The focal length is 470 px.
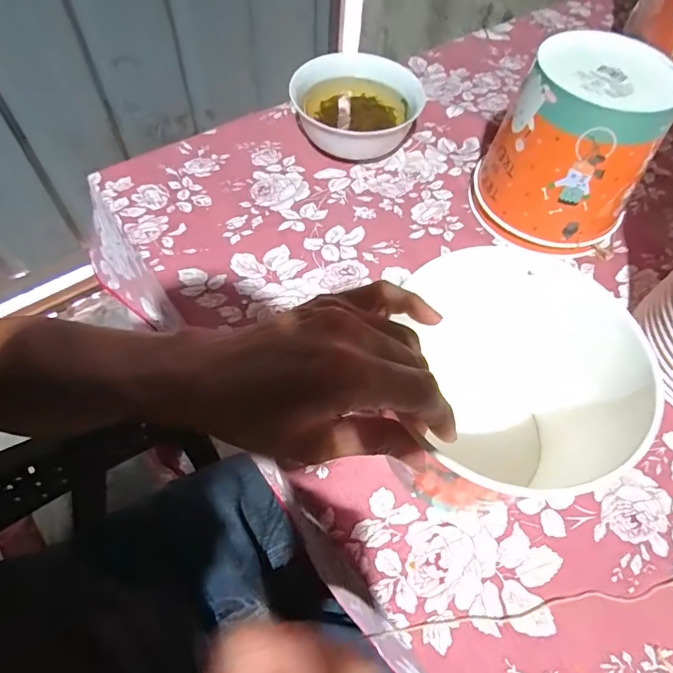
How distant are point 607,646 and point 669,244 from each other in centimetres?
41.4

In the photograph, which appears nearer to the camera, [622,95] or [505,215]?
[622,95]

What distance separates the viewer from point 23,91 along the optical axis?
4.467 feet

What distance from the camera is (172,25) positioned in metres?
1.254

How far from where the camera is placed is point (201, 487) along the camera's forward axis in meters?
0.562

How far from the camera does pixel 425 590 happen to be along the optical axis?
0.324 meters

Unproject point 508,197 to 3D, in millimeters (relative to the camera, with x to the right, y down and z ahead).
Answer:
(172, -138, 466)

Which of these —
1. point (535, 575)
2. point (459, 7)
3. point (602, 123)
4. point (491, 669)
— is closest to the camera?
point (491, 669)

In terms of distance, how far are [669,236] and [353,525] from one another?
0.470 metres

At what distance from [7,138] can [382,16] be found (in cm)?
111.9

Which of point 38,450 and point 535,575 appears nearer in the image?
point 535,575

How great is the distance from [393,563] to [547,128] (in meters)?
0.383

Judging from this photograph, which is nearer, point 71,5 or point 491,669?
point 491,669

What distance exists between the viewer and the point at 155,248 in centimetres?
47.6

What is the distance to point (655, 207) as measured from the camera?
54.1 centimetres

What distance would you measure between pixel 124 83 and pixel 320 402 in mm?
1560

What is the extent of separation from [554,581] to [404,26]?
4.091 feet

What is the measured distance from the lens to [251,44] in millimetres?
1310

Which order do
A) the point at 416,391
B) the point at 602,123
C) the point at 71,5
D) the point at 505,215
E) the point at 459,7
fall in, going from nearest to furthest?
the point at 416,391 → the point at 602,123 → the point at 505,215 → the point at 459,7 → the point at 71,5

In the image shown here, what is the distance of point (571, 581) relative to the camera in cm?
33.1

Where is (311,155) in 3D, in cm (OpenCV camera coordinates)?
(-2.9, -21.3, 55.7)

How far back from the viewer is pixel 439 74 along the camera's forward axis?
0.658 metres

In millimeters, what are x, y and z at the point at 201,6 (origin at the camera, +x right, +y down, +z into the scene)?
(-338, -828, 1202)
